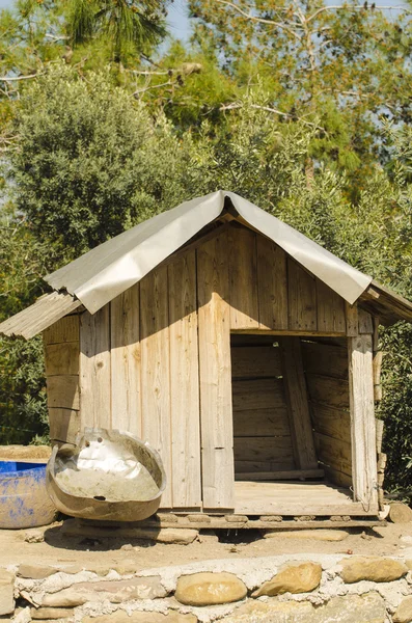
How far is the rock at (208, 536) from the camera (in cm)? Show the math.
Endpoints: (198, 537), (218, 537)
Real size ≈ 15.4 cm
Apparent size = 218 - 198 = 20 px
Focal length ≈ 790 px
Distance from the camera = focal length × real size / apparent size = 790 × 15.4 / 20 = 608.3 cm
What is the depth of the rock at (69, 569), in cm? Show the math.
Endpoints: (59, 568), (83, 568)
Real size ≈ 15.6 cm
Apparent size = 83 - 59 = 24 px
Distance from the camera = focal length × real size / apparent size = 790 × 15.6 / 24 = 513.5 cm
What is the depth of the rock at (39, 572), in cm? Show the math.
Endpoints: (17, 570), (56, 572)
Real size ≈ 25.3 cm
Apparent size = √((56 - 17)² + (572 - 570)²) = 39 px
Distance from the camera = focal length × real size / apparent size = 790 × 25.3 / 39 = 512.5 cm
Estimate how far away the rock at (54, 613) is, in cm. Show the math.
Endpoints: (30, 613), (73, 613)
Real size ≈ 27.5 cm
Apparent size = 73 - 30 = 43 px
Distance from the camera = focal length × real size / apparent size = 790 × 27.5 / 43 = 505.2 cm
